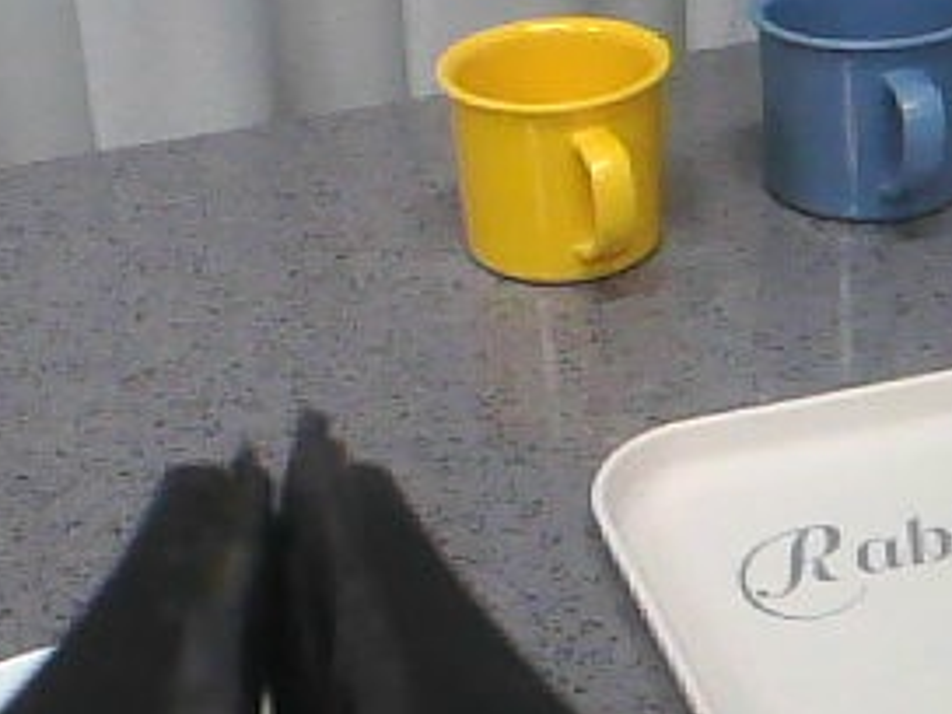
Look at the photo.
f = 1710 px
Compared with the yellow mug near (526, 204), does the blue mug near (866, 43) have more room between it and the photo's bottom edge?
Answer: yes
Suppose the yellow mug near (526, 204) gets packed so it sits right over the blue mug near (866, 43). In the photo, does the yellow mug near (526, 204) move right or left?
Answer: right
Would the centre of the photo get closer to the blue mug near (866, 43) if the blue mug near (866, 43) were nudged slightly rightward?
Answer: no
